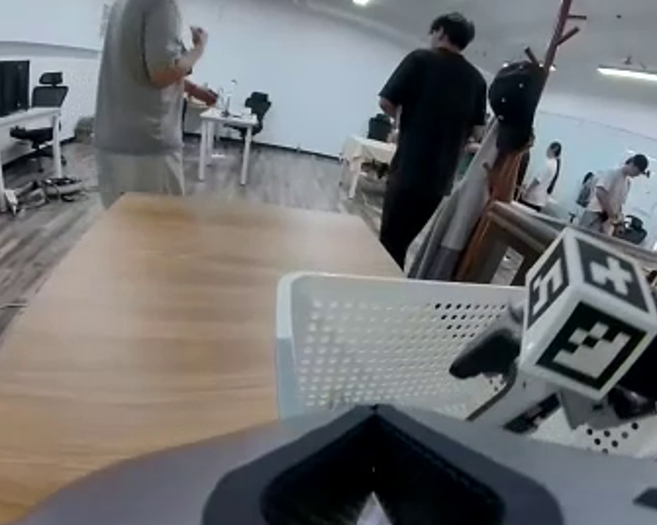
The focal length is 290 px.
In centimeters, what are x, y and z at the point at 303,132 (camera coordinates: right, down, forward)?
(-51.8, -245.3, 535.3)

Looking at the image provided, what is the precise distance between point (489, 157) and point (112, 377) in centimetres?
107.7

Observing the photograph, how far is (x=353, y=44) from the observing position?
4632 mm

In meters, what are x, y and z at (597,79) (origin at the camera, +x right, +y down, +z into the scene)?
(4.267, -3.101, 3.189)

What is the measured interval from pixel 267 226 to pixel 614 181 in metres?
3.339

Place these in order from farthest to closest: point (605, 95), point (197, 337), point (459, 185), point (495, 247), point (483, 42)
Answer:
point (483, 42) > point (605, 95) > point (459, 185) > point (495, 247) > point (197, 337)

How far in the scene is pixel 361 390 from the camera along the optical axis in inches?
13.85

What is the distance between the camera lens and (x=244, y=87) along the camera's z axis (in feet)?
15.749

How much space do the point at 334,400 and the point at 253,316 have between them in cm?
23.7

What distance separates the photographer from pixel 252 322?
50.9cm

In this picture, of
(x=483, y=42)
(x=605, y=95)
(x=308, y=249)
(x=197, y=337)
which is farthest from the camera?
(x=483, y=42)

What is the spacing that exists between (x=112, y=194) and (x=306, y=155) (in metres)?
4.857

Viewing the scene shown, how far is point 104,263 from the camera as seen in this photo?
0.554m

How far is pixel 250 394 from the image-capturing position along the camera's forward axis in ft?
1.259

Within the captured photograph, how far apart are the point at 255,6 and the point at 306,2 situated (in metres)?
0.863

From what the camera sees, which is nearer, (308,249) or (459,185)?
(308,249)

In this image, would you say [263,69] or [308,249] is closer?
[308,249]

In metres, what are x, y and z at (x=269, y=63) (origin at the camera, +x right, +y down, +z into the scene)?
(-1.112, -3.477, 4.664)

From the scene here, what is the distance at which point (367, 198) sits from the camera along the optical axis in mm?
3992

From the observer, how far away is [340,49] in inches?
183.62

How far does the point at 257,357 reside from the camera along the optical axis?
443 millimetres

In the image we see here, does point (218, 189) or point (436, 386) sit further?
point (218, 189)

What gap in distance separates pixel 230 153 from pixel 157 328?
188.11 inches
